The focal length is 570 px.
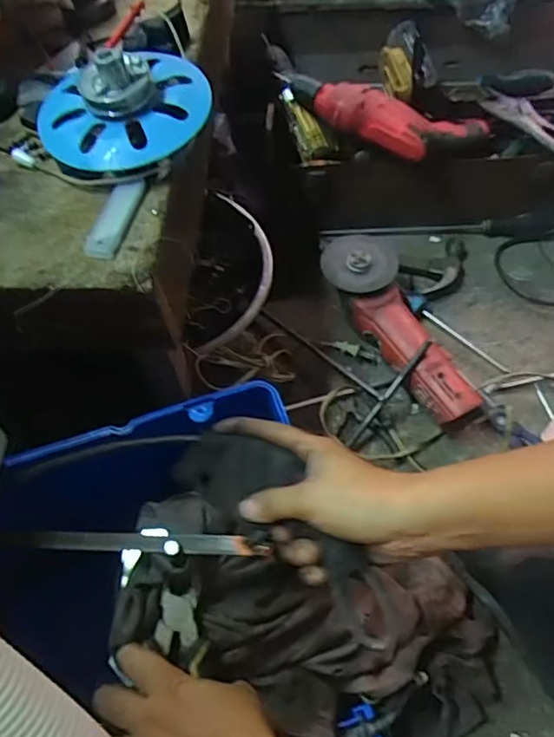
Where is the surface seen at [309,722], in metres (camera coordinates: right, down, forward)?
(0.026, 0.278, 0.450)

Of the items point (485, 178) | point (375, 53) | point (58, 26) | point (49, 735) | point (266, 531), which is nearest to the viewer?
point (49, 735)

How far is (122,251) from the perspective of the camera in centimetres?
45.0

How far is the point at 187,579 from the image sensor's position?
430mm

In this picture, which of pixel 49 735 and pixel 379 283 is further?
pixel 379 283

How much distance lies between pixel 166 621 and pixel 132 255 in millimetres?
277

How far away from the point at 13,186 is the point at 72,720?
427 millimetres

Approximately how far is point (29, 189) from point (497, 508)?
17.53 inches

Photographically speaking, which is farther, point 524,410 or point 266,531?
point 524,410

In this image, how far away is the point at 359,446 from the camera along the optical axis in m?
0.70

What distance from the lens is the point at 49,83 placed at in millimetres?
548

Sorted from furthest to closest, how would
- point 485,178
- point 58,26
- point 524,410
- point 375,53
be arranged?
point 375,53 > point 485,178 > point 524,410 > point 58,26

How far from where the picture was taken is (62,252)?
45.3cm

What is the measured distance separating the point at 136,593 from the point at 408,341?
1.426ft

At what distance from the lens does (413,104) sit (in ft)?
2.56

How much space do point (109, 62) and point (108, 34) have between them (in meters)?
0.19

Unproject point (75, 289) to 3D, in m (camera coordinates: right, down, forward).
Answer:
(-0.152, -0.060, 0.434)

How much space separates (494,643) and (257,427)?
1.186 ft

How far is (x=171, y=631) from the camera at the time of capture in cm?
41.8

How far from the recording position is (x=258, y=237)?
0.76 m

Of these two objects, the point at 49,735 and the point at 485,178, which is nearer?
the point at 49,735

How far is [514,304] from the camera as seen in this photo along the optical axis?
0.80m

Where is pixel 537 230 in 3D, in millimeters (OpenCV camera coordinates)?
(387, -205, 850)
